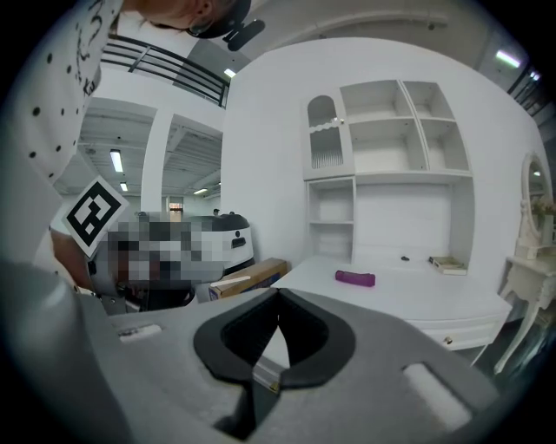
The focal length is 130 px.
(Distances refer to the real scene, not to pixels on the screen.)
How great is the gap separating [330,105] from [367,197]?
63.9 centimetres

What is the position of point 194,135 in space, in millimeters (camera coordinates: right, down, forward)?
(-1523, -1574, 1837)

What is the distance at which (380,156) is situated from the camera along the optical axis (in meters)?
0.690

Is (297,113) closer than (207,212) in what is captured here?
Yes

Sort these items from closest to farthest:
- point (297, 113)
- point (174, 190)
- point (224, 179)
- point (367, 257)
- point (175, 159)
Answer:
1. point (367, 257)
2. point (297, 113)
3. point (224, 179)
4. point (175, 159)
5. point (174, 190)

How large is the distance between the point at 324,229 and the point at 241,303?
3.119 ft

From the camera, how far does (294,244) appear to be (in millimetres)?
1101

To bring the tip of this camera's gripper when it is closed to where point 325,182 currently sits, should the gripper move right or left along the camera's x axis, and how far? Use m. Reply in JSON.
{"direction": "right", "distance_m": 0.275}

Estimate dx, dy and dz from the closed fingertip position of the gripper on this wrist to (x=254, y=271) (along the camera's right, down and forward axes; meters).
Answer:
(-0.165, 0.275, 0.744)

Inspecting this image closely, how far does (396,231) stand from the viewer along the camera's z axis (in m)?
0.683

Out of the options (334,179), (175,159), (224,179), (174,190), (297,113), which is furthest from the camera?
(174,190)

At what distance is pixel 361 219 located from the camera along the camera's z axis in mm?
806

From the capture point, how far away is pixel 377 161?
709mm

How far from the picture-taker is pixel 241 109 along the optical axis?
1410 mm

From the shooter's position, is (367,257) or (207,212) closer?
(367,257)

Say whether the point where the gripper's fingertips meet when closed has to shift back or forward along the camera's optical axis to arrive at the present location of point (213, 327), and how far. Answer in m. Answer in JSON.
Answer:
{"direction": "back", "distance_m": 0.057}

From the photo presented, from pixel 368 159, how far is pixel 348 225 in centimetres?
48.6

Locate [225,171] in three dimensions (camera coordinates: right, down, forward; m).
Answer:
(-0.729, -0.708, 1.626)

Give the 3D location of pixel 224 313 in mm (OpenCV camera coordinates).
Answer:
(-31, 51, 62)

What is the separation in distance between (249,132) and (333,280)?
5.421ft

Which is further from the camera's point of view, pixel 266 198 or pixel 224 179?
pixel 224 179

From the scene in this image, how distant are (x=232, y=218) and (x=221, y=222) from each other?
0.328 feet

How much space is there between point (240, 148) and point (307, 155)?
1075 mm

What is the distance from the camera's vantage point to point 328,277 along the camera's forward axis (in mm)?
560

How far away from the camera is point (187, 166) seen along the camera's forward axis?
117.67 inches

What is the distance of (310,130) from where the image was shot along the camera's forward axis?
0.706m

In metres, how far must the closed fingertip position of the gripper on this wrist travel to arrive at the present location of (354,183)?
0.702
